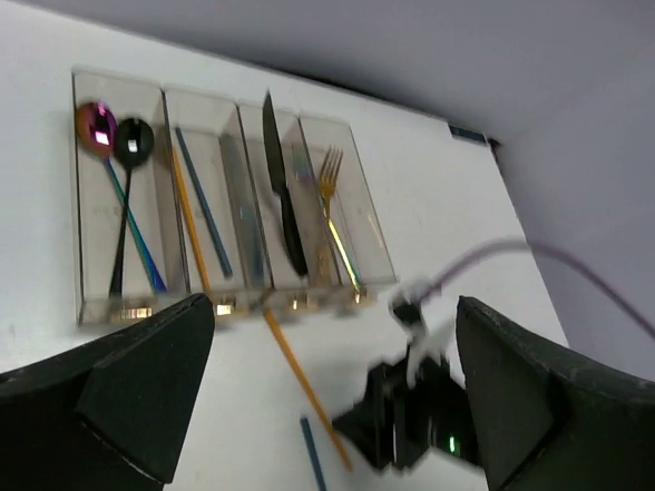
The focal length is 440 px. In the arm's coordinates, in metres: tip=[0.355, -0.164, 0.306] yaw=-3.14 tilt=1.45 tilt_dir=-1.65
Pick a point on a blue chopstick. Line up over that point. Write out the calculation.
Blue chopstick: pixel (303, 421)
Spot straight below the gripper: (145, 425)
Error right in the picture ≈ 0.146 m
Error up in the picture ≈ 0.018 m
Picture right, in the arm's axes = (cos(yaw), sin(yaw)) = (cos(-3.14), sin(-3.14)) = (-1.000, -0.002)
Picture up, in the arm's axes = (-sin(yaw), cos(yaw)) = (0.002, -1.000)
Move = error right × picture right + error up × picture up = 0.146 × (-1.000, -0.002) + 0.018 × (0.002, -1.000) = (-0.146, -0.018) m
Goal = tip + move = (0.355, -0.164) + (-0.146, -0.018) = (0.209, -0.182) m
Distance to move = √((-0.146)² + (-0.018)²) = 0.147 m
Lined up before moving (within 0.02 m)? 0.147 ≥ 0.02, so no
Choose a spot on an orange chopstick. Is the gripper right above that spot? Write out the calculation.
Orange chopstick: pixel (271, 318)
Spot straight below the gripper: (145, 425)
Error right in the picture ≈ 0.098 m
Error up in the picture ≈ 0.116 m
Picture right, in the arm's axes = (cos(yaw), sin(yaw)) = (cos(-3.14), sin(-3.14)) = (-1.000, -0.002)
Picture up, in the arm's axes = (-sin(yaw), cos(yaw)) = (0.002, -1.000)
Move = error right × picture right + error up × picture up = 0.098 × (-1.000, -0.002) + 0.116 × (0.002, -1.000) = (-0.098, -0.116) m
Goal = tip + move = (0.355, -0.164) + (-0.098, -0.116) = (0.257, -0.280) m
Distance to move = √((-0.098)² + (-0.116)²) = 0.152 m
Lined up (within 0.02 m)? 0.152 ≥ 0.02, so no
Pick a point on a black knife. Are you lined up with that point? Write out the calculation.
Black knife: pixel (273, 150)
Spot straight below the gripper: (145, 425)
Error right in the picture ≈ 0.059 m
Error up in the picture ≈ 0.297 m
Picture right, in the arm's axes = (cos(yaw), sin(yaw)) = (cos(-3.14), sin(-3.14)) = (-1.000, -0.002)
Picture up, in the arm's axes = (-sin(yaw), cos(yaw)) = (0.002, -1.000)
Move = error right × picture right + error up × picture up = 0.059 × (-1.000, -0.002) + 0.297 × (0.002, -1.000) = (-0.058, -0.297) m
Goal = tip + move = (0.355, -0.164) + (-0.058, -0.297) = (0.297, -0.461) m
Distance to move = √((-0.058)² + (-0.297)²) = 0.303 m
Lined up (within 0.02 m)? 0.303 ≥ 0.02, so no
